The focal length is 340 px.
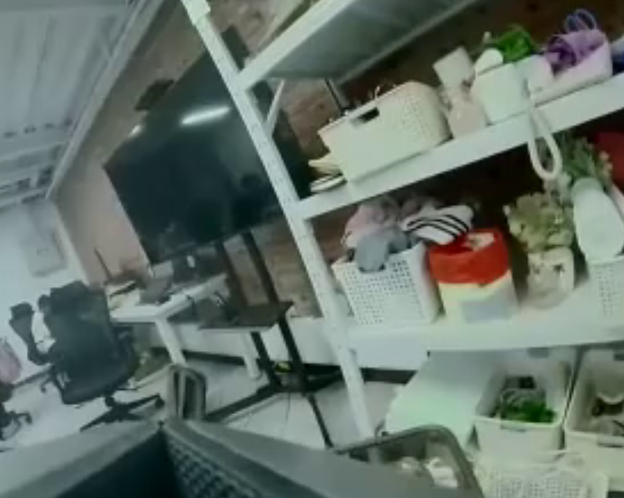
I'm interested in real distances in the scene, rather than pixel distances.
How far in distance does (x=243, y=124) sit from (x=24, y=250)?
4.269 m

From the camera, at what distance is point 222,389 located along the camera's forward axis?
2.233 metres

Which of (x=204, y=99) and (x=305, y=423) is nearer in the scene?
(x=204, y=99)

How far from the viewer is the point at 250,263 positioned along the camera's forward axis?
7.116 ft

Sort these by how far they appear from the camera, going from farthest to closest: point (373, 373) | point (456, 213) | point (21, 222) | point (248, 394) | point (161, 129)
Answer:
point (21, 222)
point (248, 394)
point (373, 373)
point (161, 129)
point (456, 213)

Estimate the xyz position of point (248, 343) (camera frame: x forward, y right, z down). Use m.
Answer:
(2.228, -0.394, 0.626)

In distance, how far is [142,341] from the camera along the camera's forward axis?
325.5cm

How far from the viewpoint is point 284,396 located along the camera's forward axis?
1.915 metres

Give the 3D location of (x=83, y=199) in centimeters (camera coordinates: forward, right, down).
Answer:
(337.8, -259.5, -60.9)

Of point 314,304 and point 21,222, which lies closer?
point 314,304

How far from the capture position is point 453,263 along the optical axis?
839mm

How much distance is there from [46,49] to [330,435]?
10.373 ft

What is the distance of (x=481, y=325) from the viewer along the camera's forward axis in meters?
0.851

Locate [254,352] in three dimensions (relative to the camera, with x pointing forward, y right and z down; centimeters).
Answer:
(224.8, -34.9, 69.1)

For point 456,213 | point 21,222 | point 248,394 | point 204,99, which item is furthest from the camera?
point 21,222

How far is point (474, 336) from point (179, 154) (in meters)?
1.303

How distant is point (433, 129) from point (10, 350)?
3.508 m

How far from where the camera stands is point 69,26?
1.817 metres

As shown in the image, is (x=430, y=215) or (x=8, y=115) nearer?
(x=430, y=215)

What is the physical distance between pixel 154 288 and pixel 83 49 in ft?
6.863

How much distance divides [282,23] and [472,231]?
762 mm

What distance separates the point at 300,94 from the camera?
62.84 inches

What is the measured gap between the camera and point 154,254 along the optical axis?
6.049ft
